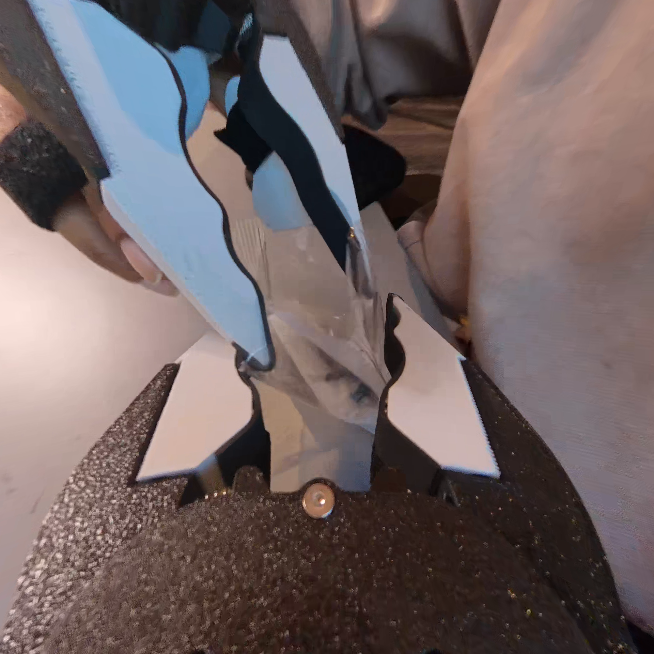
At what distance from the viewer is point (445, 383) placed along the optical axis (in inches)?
3.30

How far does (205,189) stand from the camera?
77mm

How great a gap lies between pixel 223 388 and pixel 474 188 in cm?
18.2

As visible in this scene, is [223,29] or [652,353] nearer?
[223,29]

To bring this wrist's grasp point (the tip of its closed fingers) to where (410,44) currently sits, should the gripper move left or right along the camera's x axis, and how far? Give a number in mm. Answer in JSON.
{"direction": "right", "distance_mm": 70}

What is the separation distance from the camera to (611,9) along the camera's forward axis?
12.3 centimetres

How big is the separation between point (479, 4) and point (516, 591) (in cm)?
31.9

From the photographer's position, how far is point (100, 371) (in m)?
0.171

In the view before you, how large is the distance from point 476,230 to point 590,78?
7.7 cm

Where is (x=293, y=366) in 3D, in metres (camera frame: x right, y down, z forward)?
(-0.013, 0.016, 0.109)

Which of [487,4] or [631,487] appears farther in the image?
[487,4]

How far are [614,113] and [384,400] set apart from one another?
0.548ft

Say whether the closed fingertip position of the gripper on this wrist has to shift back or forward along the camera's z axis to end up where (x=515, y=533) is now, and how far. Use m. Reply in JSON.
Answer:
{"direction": "back", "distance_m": 0.101}

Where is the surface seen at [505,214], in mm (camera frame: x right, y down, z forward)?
(102, -64, 156)

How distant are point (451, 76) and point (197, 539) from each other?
1.166 feet

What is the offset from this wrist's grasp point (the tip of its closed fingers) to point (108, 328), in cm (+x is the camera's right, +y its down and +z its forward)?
(-14.8, 1.5, 3.4)

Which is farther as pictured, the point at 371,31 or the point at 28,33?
the point at 371,31

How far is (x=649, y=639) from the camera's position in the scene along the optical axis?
125 mm

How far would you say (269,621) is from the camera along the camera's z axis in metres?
0.039

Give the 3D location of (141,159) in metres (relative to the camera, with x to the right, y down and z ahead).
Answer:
(-0.046, -0.041, 0.068)

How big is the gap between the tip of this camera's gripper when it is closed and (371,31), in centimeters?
23.9

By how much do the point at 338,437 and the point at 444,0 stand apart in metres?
0.324

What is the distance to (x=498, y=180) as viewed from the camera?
6.21 inches

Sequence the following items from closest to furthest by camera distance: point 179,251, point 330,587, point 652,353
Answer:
point 330,587
point 179,251
point 652,353

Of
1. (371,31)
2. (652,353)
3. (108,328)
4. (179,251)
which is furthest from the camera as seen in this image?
(371,31)

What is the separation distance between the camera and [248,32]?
99 mm

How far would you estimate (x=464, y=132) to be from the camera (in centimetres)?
18.4
